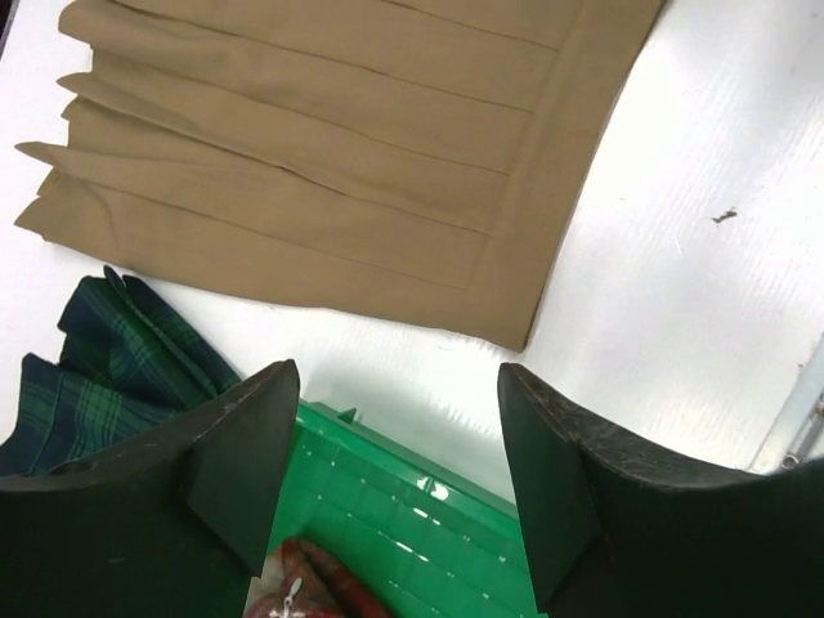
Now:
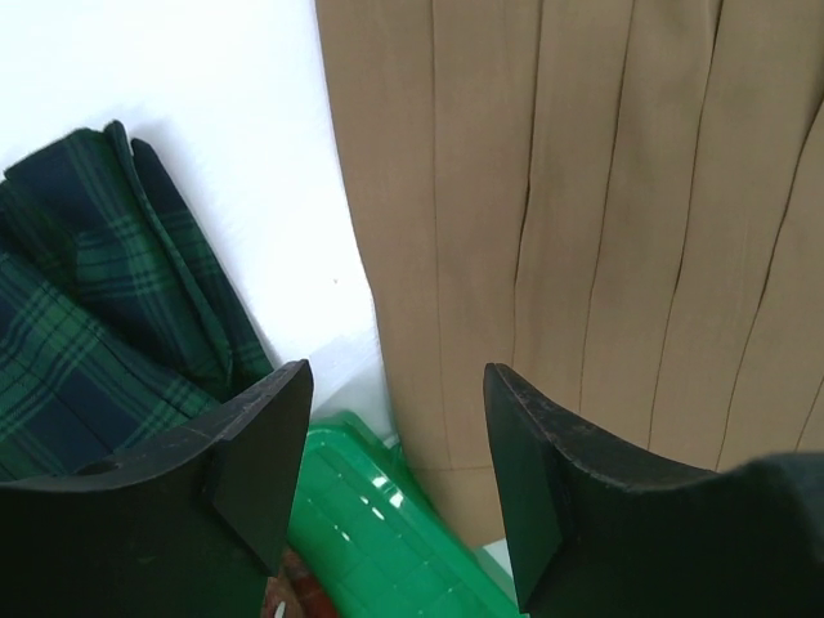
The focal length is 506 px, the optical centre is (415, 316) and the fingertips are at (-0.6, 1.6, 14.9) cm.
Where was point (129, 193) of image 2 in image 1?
[118, 301]
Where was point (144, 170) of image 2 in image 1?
[133, 290]
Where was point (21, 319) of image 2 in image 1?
[78, 413]
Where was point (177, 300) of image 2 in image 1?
[165, 361]
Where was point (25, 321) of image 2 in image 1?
[80, 413]
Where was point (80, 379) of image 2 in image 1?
[117, 439]
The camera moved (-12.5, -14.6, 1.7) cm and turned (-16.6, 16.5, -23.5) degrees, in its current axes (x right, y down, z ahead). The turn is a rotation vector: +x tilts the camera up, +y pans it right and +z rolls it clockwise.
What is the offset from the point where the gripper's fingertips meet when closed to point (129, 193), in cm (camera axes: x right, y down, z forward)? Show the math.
In image 1: (118, 301)
Lens distortion: small
Without the rotation = (118, 301) rotated by (16.6, -16.5, 23.5) degrees = (-90, -79)
Disparity in y = -79 − 193 = -272 px
Pixels from centre = -79 − 316 = -395 px
Depth = (focal length × move down − pixels from centre × move ahead) / disparity = (506 × (-14.6) − (-395) × 1.7) / (-272) = (-7387.6 − (-671.5)) / (-272) = -6716.1 / (-272) = 24.7 cm
Right of the camera ≈ -14.2 cm
Down from the camera ≈ -6.1 cm
Offset = (right, down, depth) − fingertips = (-14.2, -6.1, 24.7) − (-0.6, 1.6, 14.9) = (-13.6, -7.7, 9.8) cm
Between the fingers? no
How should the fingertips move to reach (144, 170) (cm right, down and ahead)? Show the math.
In image 1: (133, 290)
Lens distortion: small
Without the rotation = (133, 290) rotated by (16.6, -16.5, 23.5) degrees = (-61, -82)
Disparity in y = -82 − 170 = -252 px
Pixels from centre = -82 − 316 = -398 px
Depth = (focal length × move down − pixels from centre × move ahead) / disparity = (506 × (-14.6) − (-398) × 1.7) / (-252) = (-7387.6 − (-676.6)) / (-252) = -6711 / (-252) = 26.6 cm
Right of the camera ≈ -14.4 cm
Down from the camera ≈ -7.8 cm
Offset = (right, down, depth) − fingertips = (-14.4, -7.8, 26.6) − (-0.6, 1.6, 14.9) = (-13.8, -9.4, 11.7) cm
Between the fingers? no
